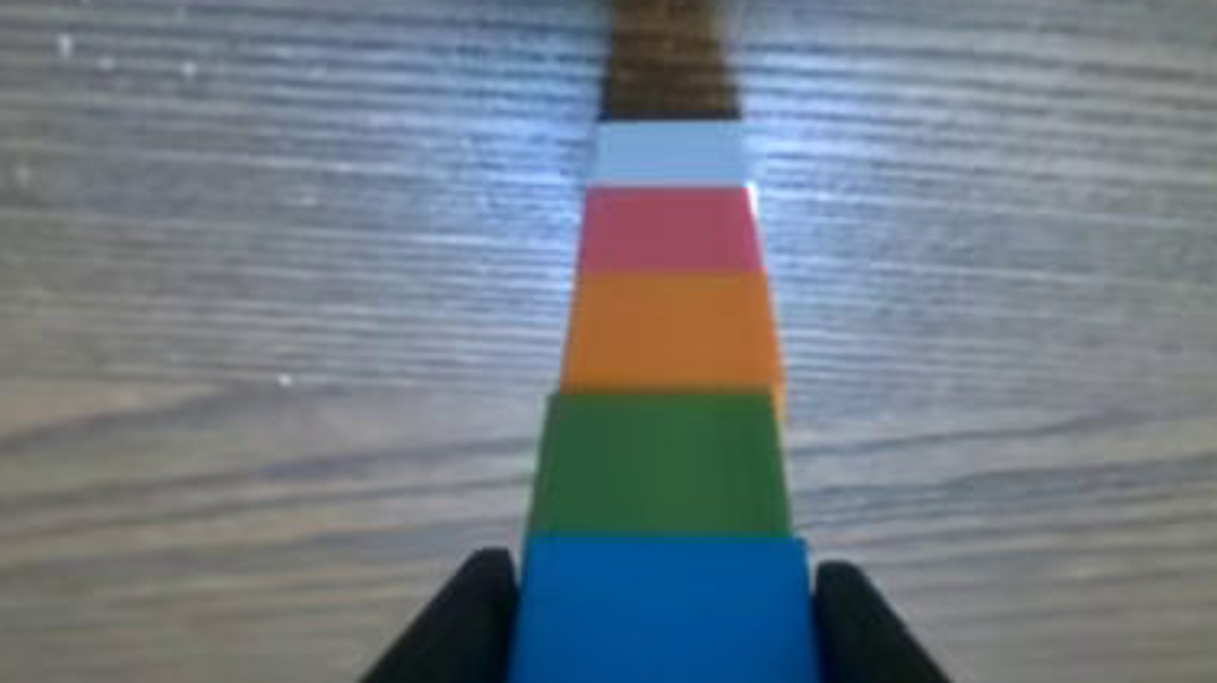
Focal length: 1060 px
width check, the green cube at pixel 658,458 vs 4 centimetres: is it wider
no
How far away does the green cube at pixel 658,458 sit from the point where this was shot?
Roughly 10.1 centimetres.
